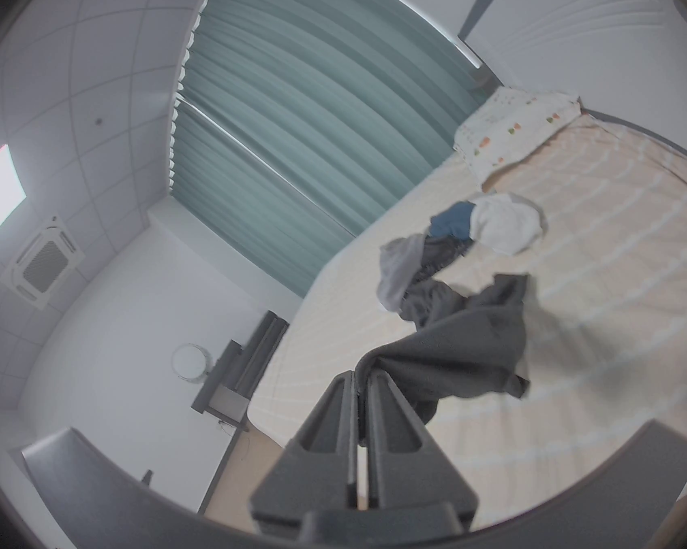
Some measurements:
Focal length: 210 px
Between pixel (300, 329) and pixel (292, 206), the more distant from the lens is pixel (292, 206).
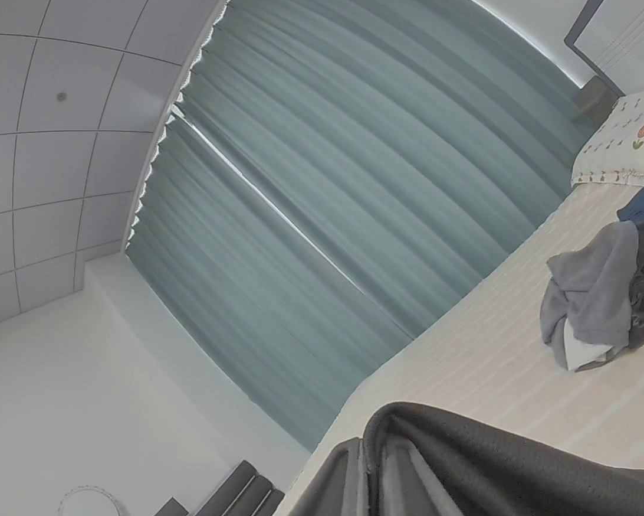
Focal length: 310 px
Between pixel (471, 387) and pixel (174, 264), the more distant from the lens is pixel (174, 264).
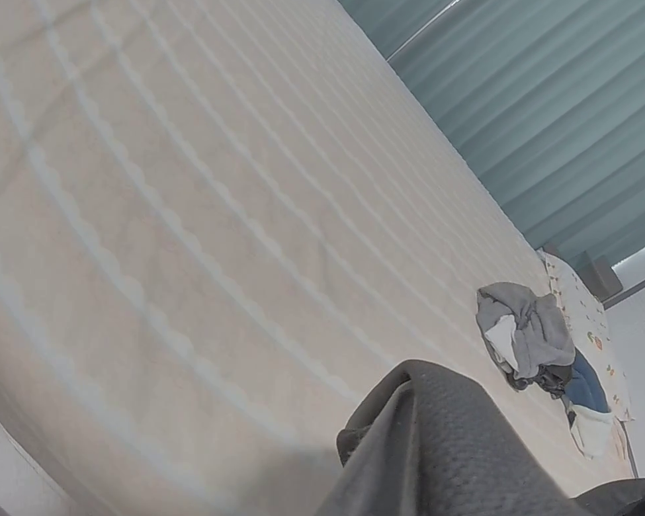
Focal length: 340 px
Between pixel (379, 34) and pixel (636, 405), the more distant from the lens is pixel (379, 34).
